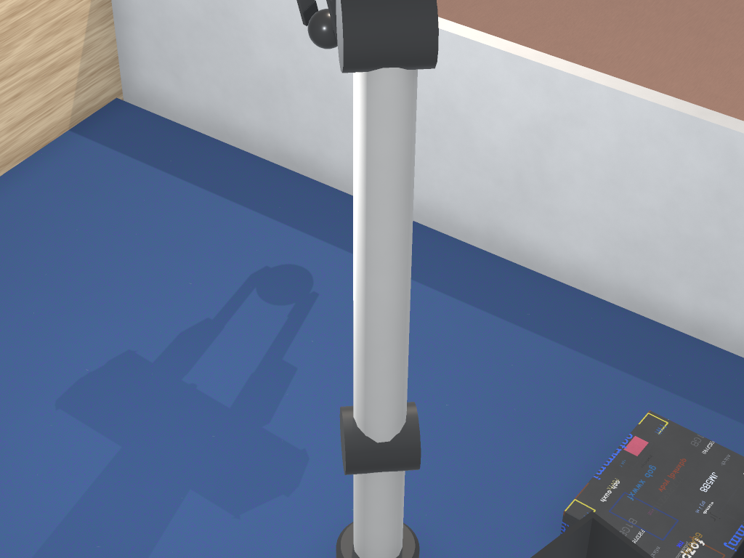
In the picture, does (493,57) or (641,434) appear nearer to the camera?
(641,434)

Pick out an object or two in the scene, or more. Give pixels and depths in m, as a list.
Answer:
- ball [322,30]: 1.534 m

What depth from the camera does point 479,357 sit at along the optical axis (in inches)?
59.99

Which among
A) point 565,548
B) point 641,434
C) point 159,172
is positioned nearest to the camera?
point 565,548

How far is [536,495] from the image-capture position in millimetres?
1377

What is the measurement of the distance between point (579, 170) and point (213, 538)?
1.811 ft

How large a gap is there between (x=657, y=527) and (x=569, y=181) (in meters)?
0.424

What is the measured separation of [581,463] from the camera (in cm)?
140.9

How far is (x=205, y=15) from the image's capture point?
1744 mm

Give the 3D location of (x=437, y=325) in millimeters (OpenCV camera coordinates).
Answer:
(70, 50, 1562)

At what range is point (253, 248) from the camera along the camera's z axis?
5.445 feet

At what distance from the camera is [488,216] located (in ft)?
5.438

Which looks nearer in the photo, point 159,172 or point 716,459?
point 716,459

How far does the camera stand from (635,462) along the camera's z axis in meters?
1.353

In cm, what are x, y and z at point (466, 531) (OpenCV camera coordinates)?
(8.8, 23.5, 134.3)

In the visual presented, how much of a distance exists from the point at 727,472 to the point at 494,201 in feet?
1.452

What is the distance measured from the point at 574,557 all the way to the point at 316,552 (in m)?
0.246

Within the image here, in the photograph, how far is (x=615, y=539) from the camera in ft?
3.901
